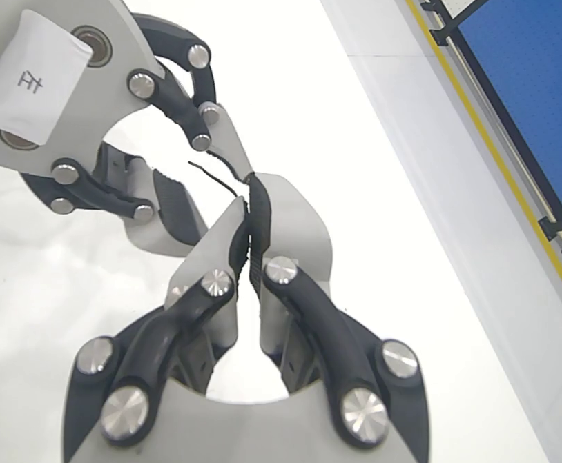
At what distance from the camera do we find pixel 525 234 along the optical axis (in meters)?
1.864

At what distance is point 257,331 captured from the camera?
32.8cm

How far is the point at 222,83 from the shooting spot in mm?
380

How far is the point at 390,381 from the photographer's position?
0.072 meters

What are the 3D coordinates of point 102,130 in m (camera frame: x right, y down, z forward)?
(-0.064, -0.037, 0.104)

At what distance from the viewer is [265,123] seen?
399 mm

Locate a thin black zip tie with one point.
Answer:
(218, 179)

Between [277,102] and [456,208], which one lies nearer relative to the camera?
[277,102]

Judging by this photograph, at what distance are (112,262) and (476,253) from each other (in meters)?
1.774

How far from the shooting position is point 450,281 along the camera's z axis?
49.3 cm

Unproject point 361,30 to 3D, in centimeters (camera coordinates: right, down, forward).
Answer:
(45.5, -113.2, 166.8)

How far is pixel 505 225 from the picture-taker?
1807 mm

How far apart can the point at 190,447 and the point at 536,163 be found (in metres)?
2.445

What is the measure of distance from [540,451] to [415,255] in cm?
30.6

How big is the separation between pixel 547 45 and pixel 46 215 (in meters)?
2.385

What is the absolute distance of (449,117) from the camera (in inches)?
71.61

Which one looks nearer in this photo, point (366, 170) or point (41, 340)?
point (41, 340)

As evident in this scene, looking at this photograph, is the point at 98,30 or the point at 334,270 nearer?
the point at 98,30
